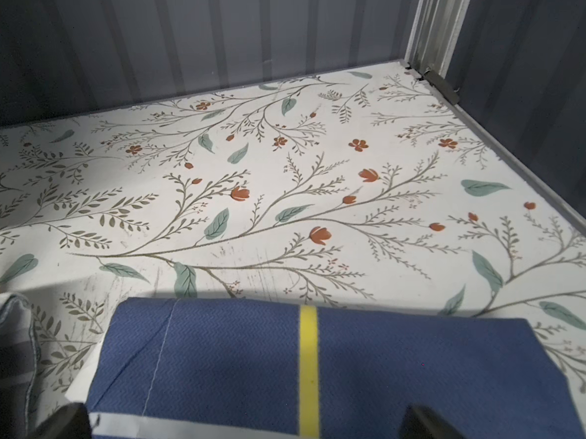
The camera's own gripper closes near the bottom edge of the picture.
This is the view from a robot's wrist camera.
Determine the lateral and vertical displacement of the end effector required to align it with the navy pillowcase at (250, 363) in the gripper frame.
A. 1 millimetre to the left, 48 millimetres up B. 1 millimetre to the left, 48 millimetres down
B
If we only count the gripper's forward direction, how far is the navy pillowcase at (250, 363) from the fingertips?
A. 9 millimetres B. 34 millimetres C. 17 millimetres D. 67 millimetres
D
